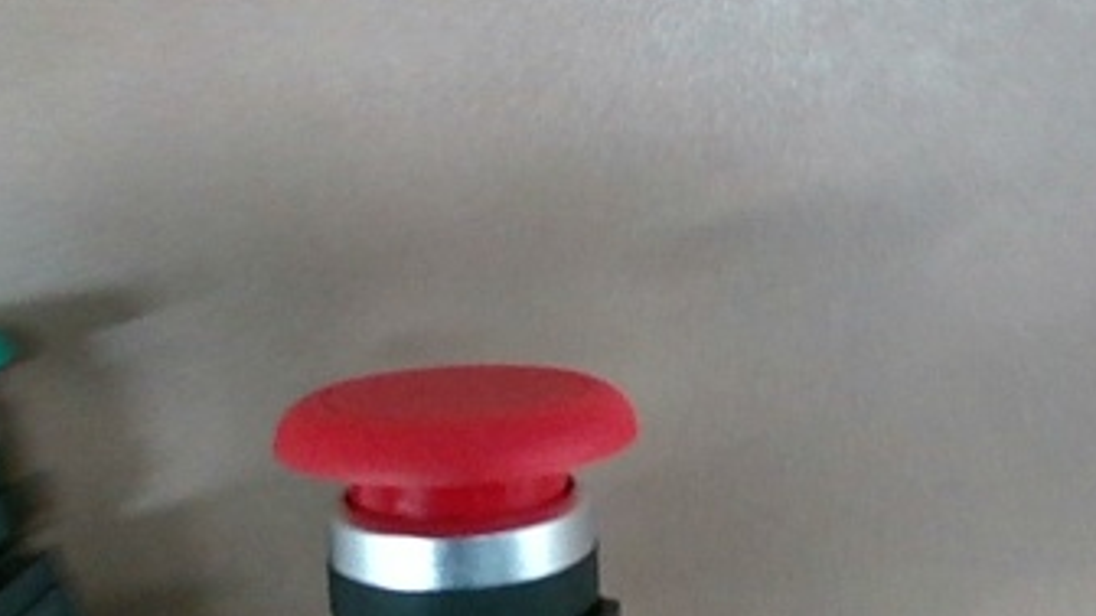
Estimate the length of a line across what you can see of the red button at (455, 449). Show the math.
Real size: about 3.9 cm
Edges: (275, 449), (621, 449)
Size in pixels = 621 - 275 = 346 px
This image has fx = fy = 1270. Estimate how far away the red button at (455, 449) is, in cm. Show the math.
Depth = focal length * real size / size in pixels = 1270 * 3.9 / 346 = 14.3 cm
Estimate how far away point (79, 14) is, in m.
0.20
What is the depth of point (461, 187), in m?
0.20
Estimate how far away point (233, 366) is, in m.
0.21
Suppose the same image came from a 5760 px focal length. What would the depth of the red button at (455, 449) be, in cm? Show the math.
Depth = focal length * real size / size in pixels = 5760 * 3.9 / 346 = 64.9 cm
